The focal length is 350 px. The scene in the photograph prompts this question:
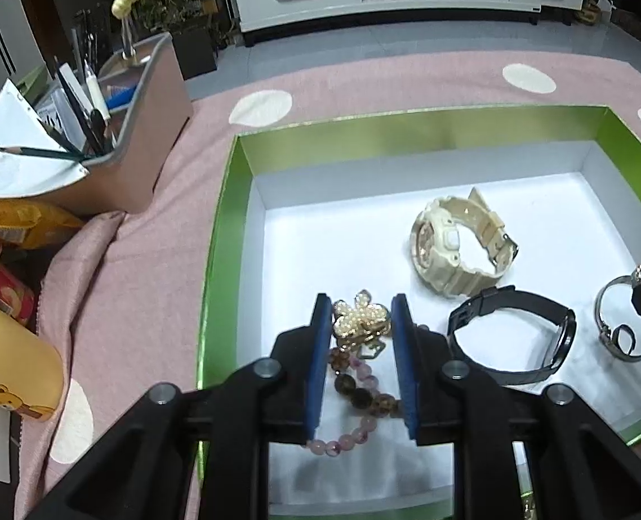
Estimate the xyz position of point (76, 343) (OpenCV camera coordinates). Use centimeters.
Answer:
(-19.3, 7.2, 21.8)

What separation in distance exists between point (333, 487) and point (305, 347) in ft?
0.373

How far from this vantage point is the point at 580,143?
0.676 feet

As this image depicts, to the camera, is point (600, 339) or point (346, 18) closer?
point (600, 339)

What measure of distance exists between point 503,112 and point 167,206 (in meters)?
0.276

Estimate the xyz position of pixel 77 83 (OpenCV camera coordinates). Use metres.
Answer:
(-0.227, -0.146, 0.225)

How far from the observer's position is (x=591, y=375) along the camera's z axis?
0.500 feet

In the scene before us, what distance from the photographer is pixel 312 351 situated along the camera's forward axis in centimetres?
9.0

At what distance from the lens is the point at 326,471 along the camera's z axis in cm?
15.7

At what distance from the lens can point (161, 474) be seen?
0.167ft

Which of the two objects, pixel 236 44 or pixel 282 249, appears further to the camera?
pixel 236 44

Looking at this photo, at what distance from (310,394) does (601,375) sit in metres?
0.190

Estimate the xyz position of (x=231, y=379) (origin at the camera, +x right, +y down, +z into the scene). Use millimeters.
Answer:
(-21, 28, 76)

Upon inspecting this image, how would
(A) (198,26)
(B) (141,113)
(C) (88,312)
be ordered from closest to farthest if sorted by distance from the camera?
1. (C) (88,312)
2. (B) (141,113)
3. (A) (198,26)

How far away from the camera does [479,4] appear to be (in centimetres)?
130.6

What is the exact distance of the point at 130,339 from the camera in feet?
0.711

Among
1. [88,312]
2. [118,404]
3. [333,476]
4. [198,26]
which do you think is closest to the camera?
[333,476]

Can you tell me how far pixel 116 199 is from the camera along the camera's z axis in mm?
267

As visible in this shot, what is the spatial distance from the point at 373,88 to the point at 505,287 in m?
0.264

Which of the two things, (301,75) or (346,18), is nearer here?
(301,75)

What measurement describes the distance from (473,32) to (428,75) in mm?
1506

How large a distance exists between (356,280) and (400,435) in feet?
0.325

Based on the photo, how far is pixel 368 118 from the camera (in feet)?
0.633
